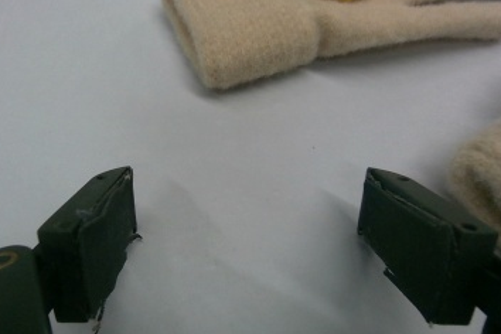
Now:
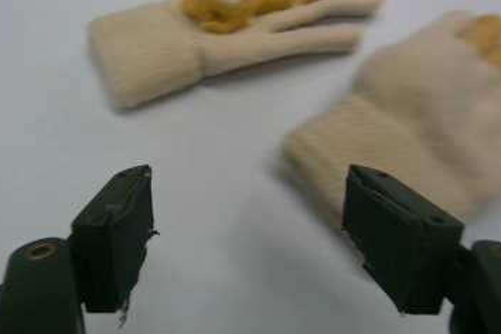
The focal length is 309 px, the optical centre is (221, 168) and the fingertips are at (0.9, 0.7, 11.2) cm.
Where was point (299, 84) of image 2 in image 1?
[439, 77]
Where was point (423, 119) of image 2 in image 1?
out of view
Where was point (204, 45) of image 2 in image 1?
[328, 14]
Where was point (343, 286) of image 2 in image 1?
out of view
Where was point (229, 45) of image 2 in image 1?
[362, 17]
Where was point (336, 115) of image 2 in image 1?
out of view
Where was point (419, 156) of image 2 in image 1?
out of view
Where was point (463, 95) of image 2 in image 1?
out of view
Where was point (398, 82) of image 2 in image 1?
out of view
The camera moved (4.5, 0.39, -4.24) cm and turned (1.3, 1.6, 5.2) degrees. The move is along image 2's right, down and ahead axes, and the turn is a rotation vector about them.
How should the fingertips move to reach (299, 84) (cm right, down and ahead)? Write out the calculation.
Same point in image 1: (439, 77)
Lens distortion: small
With the camera's turn undone = (439, 77) rotated by (-1.3, -1.6, -5.2) degrees = (416, 68)
Parallax in x = 416 - 299 = 117 px
Pixels from centre = 416 - 221 = 195 px
Depth = (focal length * move right - pixels from centre * move ahead) / parallax = (309 * 4.5 - 195 * (-4.24)) / 117 = (1390.5 - (-826.8)) / 117 = 2217.3 / 117 = 19.0 cm
Right of the camera = (x - centre x) * depth / focal length = (299 - 221) * 19.0 / 309 = 4.8 cm
Down from the camera = (y - centre y) * depth / focal length = (84 - 168) * 19.0 / 309 = -5.2 cm
From the fingertips = (right, down, depth) - fingertips = (4.8, -5.2, 19.0) - (0.9, 0.7, 11.2) = (3.9, -5.9, 7.8) cm
Between the fingers? no
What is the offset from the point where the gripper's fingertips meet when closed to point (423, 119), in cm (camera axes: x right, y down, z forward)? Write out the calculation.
Same point in image 1: out of view, so can't triangulate
Depth ≈ 13.9 cm
Right of the camera = (x - centre x) * depth / focal length = (423 - 221) * 13.9 / 309 = 9.1 cm
Down from the camera = (y - centre y) * depth / focal length = (119 - 168) * 13.9 / 309 = -2.2 cm
From the fingertips = (right, down, depth) - fingertips = (9.1, -2.2, 13.9) - (0.9, 0.7, 11.2) = (8.2, -2.9, 2.7) cm
Between the fingers? no
